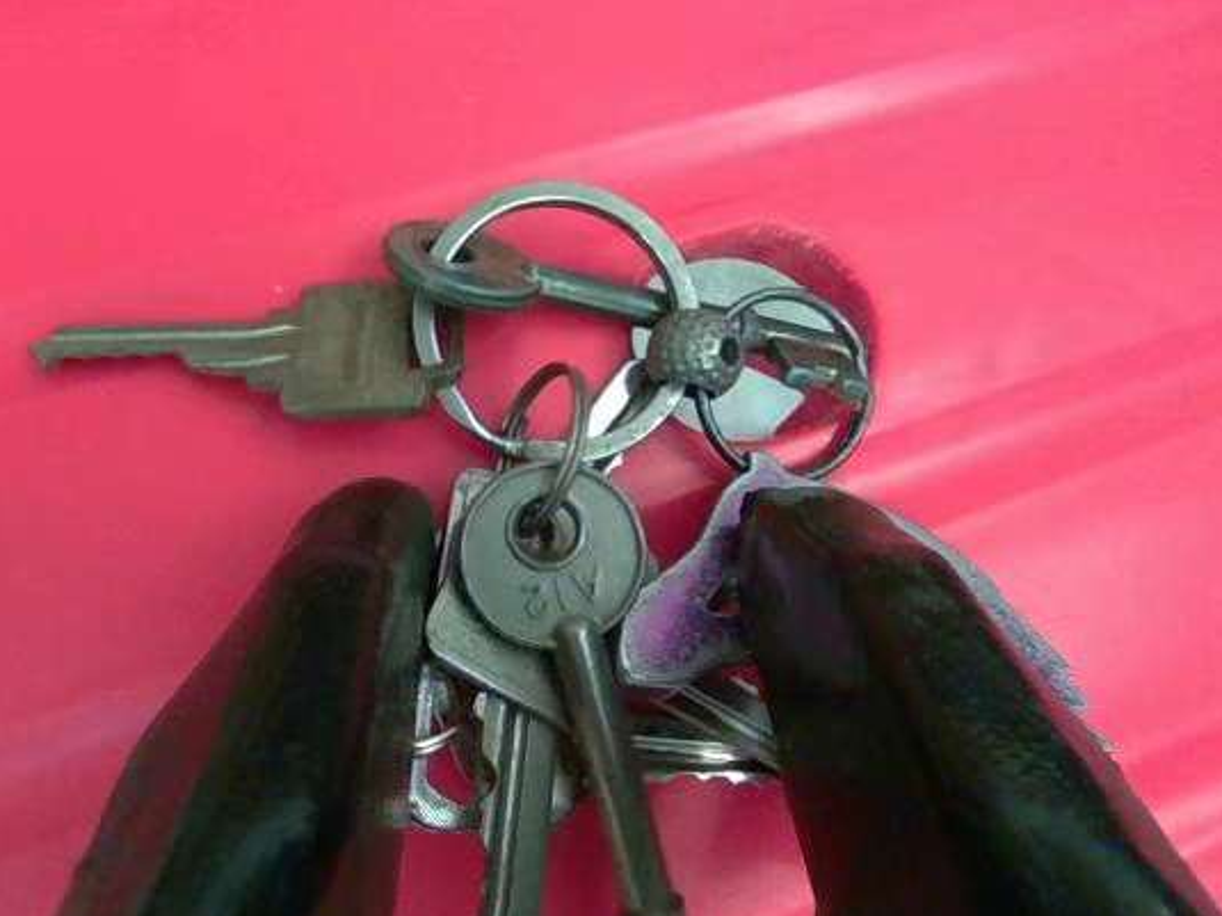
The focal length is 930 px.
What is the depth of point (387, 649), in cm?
7.4
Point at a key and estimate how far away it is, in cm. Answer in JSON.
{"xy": [334, 352], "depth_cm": 10.7}
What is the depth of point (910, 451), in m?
0.118
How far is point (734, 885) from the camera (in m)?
0.101
